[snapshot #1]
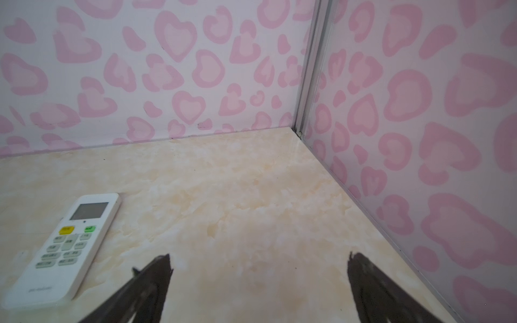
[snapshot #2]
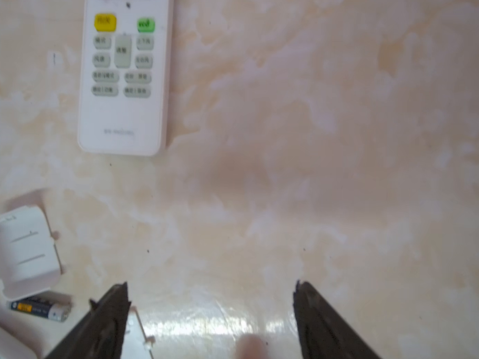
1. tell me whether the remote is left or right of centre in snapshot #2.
Left
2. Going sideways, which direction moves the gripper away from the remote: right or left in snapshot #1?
Right
